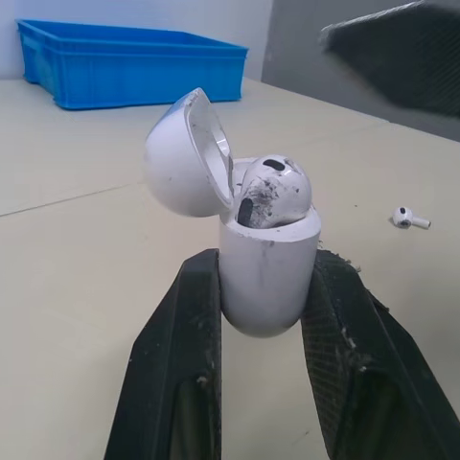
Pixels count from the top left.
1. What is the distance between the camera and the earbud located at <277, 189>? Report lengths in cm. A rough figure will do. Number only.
7
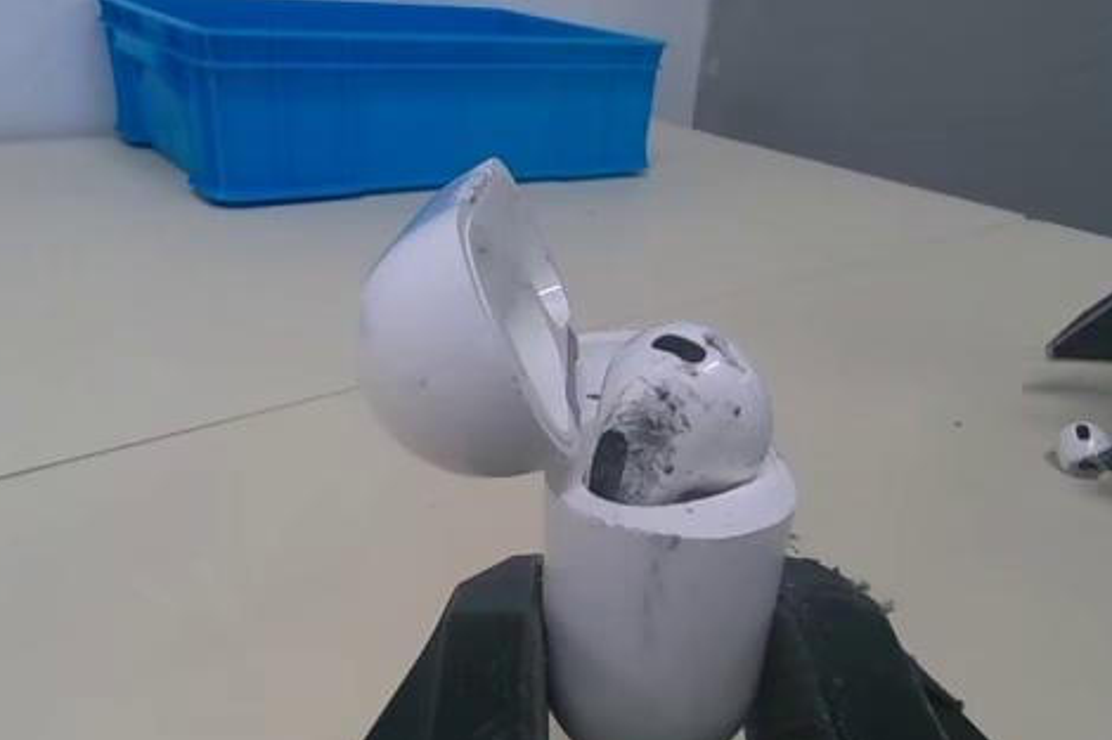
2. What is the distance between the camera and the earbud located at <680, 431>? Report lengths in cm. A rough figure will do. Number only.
7
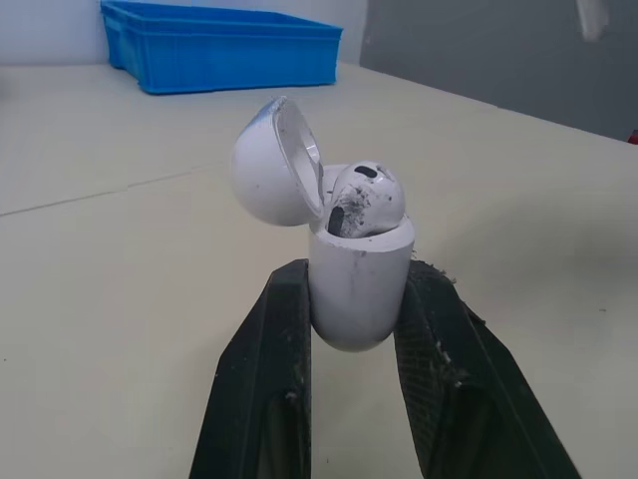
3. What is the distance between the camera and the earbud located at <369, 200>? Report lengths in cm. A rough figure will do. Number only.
7
